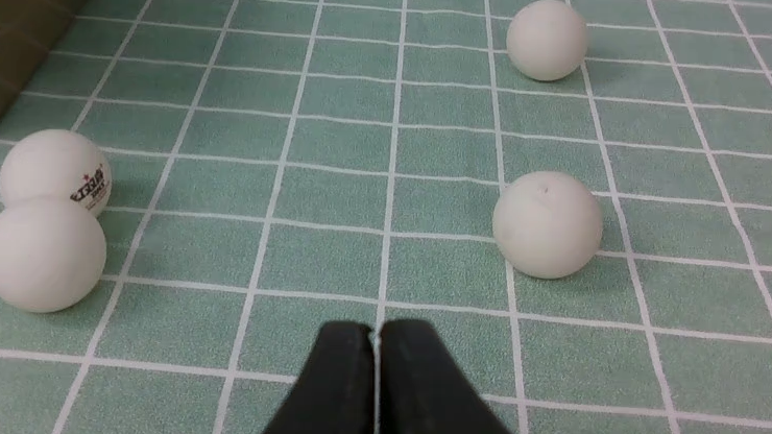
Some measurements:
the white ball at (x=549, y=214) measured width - 0.040 m
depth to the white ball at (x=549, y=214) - 0.344 m
